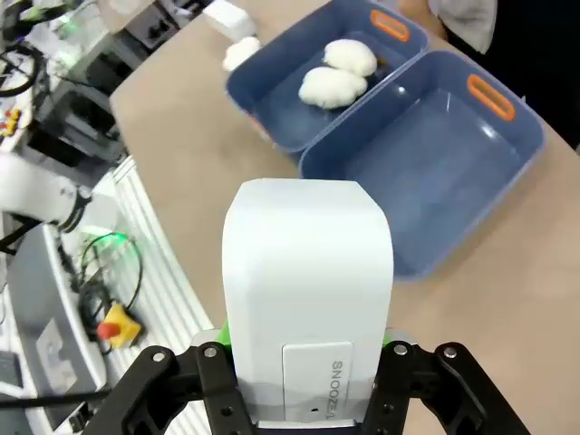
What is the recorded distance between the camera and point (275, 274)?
8.9cm

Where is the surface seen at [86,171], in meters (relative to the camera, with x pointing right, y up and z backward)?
(-1.636, 0.420, -2.262)

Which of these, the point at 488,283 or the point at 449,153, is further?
the point at 449,153

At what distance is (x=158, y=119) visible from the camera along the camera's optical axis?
64.4 cm

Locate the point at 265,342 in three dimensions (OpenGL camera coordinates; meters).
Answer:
(-0.008, -0.036, -0.095)

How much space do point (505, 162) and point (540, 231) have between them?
0.108 meters

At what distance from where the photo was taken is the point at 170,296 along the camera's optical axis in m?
0.690

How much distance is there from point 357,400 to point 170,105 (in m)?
0.685

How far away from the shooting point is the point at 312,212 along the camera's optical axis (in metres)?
0.097

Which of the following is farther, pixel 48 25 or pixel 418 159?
pixel 48 25

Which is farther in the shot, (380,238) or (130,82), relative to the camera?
(130,82)

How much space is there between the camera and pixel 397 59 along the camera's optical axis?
18.94 inches

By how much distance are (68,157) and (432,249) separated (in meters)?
2.782

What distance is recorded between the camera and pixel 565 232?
34.2 centimetres

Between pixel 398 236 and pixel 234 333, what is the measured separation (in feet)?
1.169

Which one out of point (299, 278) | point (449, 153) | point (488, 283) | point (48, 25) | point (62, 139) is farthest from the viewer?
point (62, 139)

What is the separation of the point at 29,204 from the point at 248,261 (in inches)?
27.48

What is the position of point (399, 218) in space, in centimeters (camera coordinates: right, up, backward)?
(14.3, 0.7, -42.0)

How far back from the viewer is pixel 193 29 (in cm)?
71.0

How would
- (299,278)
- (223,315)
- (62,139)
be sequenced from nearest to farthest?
(299,278)
(223,315)
(62,139)

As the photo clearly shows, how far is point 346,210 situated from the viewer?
0.323 feet

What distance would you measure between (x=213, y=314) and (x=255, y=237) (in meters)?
0.423

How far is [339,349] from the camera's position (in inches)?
3.78
